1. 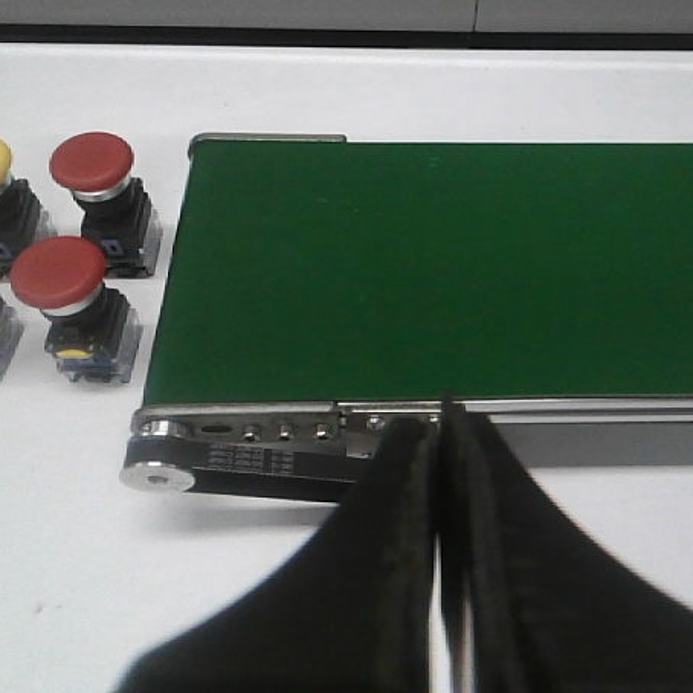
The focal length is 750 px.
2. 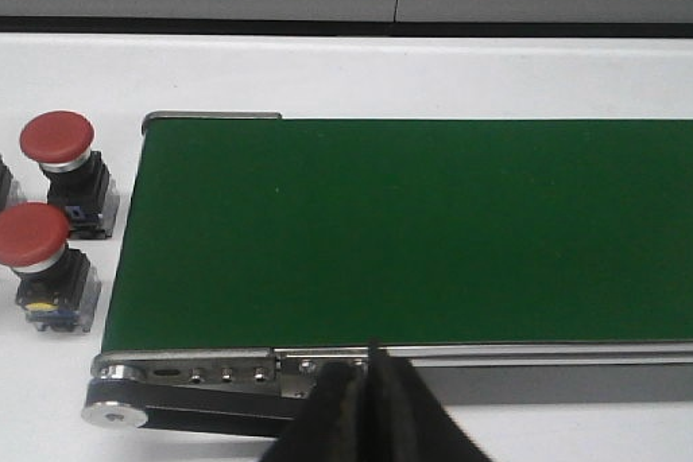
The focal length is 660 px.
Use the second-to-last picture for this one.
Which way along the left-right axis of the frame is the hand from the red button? right
